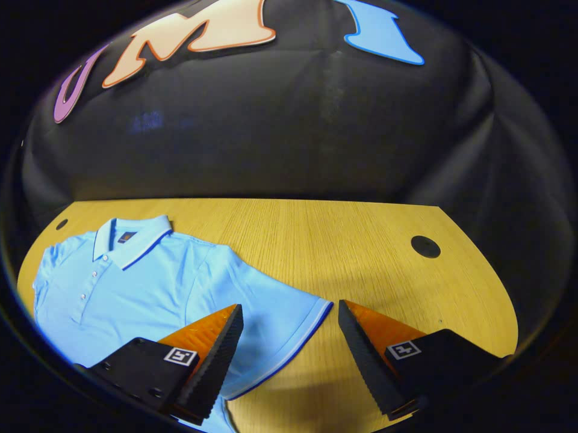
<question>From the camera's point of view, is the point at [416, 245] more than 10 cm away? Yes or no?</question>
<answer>yes</answer>
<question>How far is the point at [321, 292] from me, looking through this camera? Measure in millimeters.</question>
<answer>195 mm</answer>
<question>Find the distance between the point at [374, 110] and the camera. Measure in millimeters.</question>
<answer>271 mm</answer>
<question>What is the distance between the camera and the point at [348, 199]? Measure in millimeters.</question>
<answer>398 mm</answer>
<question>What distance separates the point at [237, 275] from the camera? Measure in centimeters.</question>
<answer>20.9 cm</answer>
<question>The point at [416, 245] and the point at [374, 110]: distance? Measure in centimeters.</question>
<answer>27.4 cm</answer>
